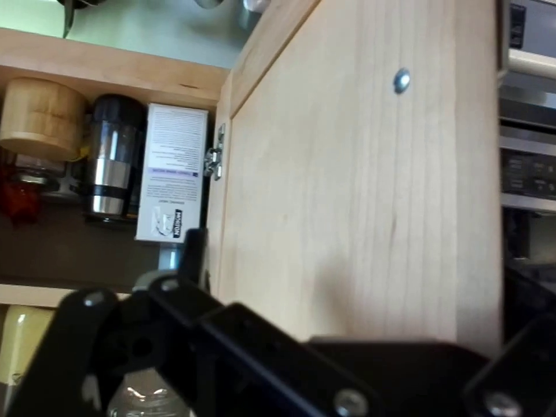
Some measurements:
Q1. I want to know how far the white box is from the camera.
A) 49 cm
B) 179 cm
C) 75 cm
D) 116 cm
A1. A

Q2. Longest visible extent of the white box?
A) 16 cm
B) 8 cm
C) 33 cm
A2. A

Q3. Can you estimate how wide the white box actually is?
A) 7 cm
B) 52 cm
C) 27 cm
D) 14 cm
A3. A

